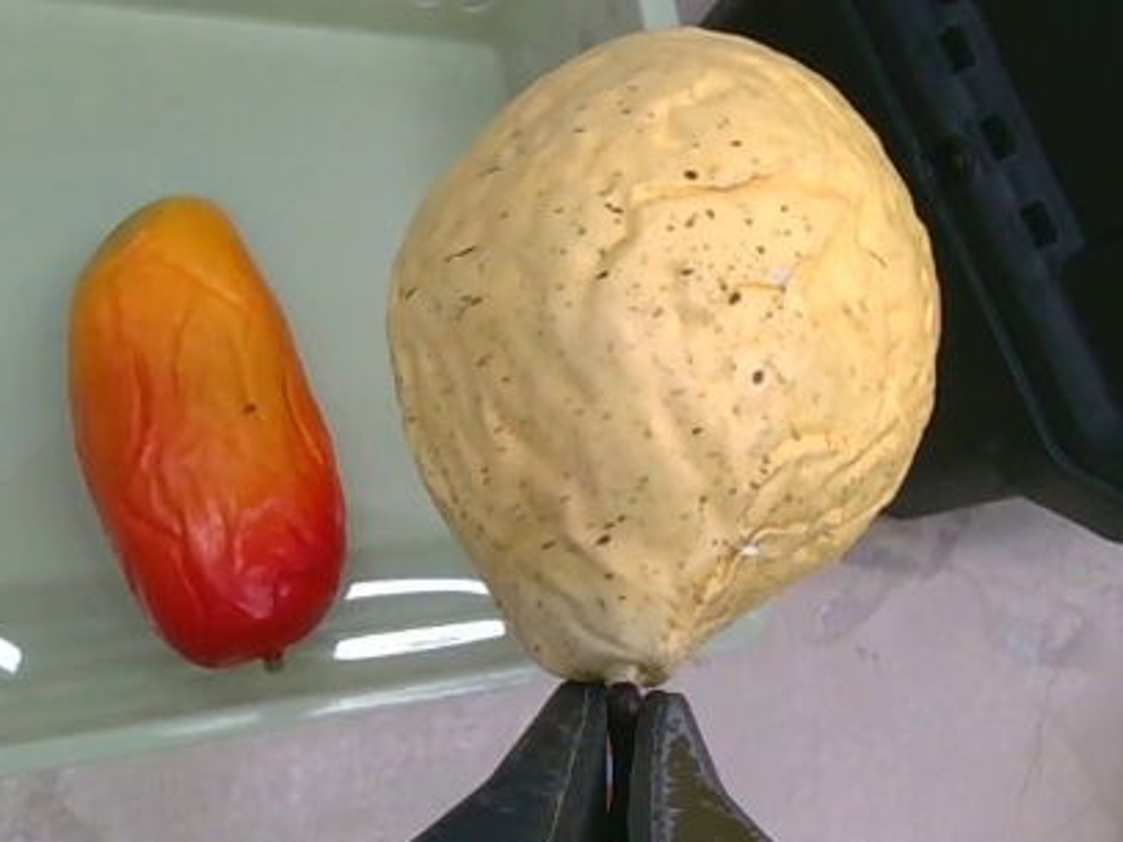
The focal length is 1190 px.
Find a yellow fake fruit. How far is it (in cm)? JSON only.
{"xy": [666, 285], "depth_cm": 13.2}
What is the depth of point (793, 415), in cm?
13.7
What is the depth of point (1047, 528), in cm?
45.2
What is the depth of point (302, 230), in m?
0.33
